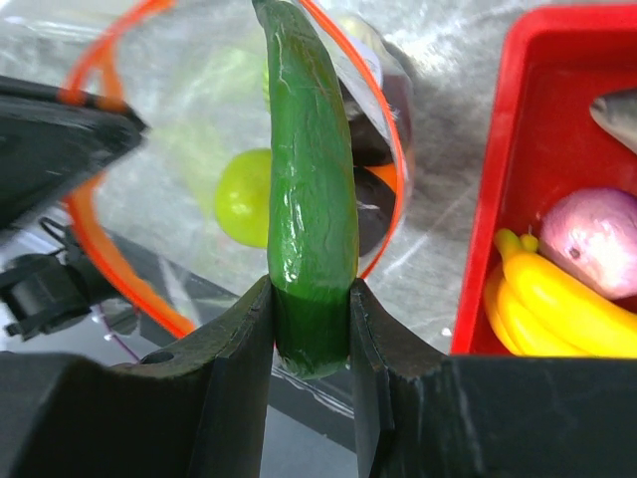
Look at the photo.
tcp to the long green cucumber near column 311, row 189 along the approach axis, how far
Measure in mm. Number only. 10
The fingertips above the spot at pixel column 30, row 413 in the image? yes
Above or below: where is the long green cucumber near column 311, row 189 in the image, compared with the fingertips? above
